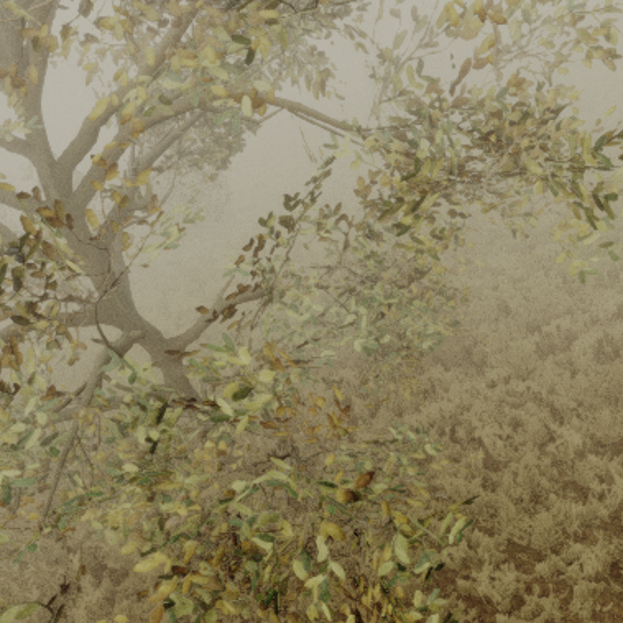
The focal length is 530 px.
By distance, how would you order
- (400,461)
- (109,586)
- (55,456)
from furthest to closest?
(109,586) > (400,461) > (55,456)

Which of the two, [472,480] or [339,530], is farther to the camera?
[472,480]

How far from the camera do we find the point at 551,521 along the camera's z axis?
605 cm

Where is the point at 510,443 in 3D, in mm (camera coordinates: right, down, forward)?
(3086, 2026, 7895)

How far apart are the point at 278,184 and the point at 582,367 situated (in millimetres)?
16289

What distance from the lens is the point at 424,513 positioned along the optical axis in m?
6.87

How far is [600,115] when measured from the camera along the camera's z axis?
713 inches

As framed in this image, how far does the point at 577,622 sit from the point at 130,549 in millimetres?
4879

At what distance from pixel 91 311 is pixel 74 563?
399 centimetres

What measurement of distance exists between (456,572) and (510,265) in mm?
7011

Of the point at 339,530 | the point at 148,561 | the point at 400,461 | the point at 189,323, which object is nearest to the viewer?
the point at 339,530

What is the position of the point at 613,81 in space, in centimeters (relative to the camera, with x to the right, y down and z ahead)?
(1237, -938, 2063)

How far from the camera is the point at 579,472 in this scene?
22.2 ft

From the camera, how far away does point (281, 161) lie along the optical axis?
2490cm

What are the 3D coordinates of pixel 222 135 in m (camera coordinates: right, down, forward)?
(-1.40, -2.85, 8.66)

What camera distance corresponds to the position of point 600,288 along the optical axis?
384 inches

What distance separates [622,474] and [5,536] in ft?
22.5

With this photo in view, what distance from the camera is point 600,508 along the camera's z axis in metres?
6.29

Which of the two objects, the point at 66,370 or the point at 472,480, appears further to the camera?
the point at 66,370

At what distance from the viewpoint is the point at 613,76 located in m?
22.2

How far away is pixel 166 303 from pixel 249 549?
13041 millimetres

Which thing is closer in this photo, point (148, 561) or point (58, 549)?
point (148, 561)

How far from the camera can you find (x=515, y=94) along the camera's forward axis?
198 inches
